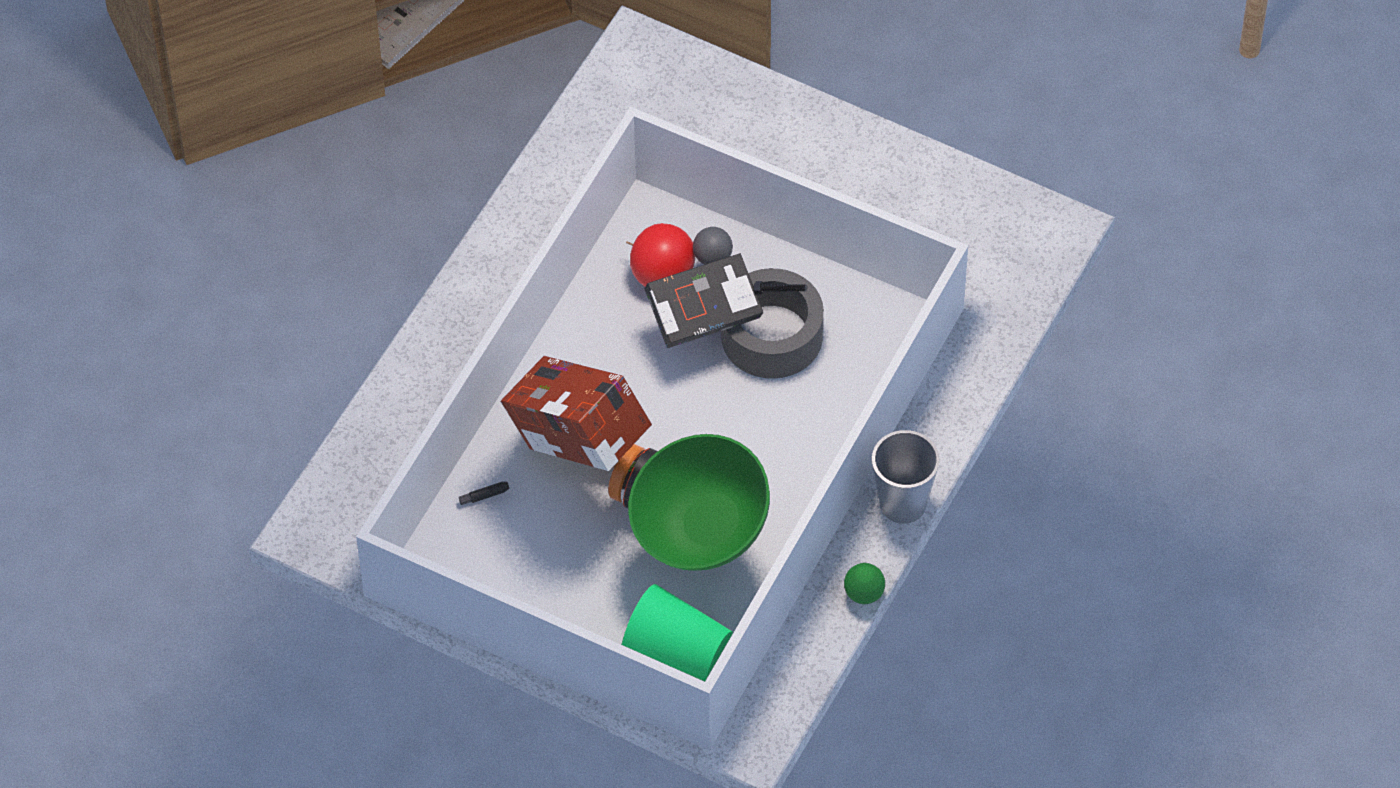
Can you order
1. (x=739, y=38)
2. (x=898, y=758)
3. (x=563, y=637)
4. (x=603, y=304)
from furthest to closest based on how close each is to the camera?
(x=739, y=38) > (x=898, y=758) > (x=603, y=304) > (x=563, y=637)

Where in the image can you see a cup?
(675, 633)

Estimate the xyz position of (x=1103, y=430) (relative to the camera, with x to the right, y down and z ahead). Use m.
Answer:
(0.511, 0.046, 5.930)

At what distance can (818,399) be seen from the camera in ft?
16.245

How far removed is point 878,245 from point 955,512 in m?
0.947

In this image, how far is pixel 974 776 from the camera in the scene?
566.6 centimetres

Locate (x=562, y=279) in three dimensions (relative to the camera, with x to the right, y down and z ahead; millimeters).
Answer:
(-147, -122, 5002)

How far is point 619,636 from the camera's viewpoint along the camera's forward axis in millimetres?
4799

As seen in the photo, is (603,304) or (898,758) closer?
(603,304)

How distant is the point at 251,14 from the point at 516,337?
3.849ft

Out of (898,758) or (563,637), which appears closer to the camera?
(563,637)

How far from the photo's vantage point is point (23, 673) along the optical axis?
575.3cm

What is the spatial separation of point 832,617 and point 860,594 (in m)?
0.043

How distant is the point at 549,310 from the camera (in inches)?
196.94

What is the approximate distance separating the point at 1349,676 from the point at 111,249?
5.535 feet

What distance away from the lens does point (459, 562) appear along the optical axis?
4847mm

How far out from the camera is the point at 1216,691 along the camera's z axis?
5727 mm

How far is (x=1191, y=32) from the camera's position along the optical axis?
246.73 inches
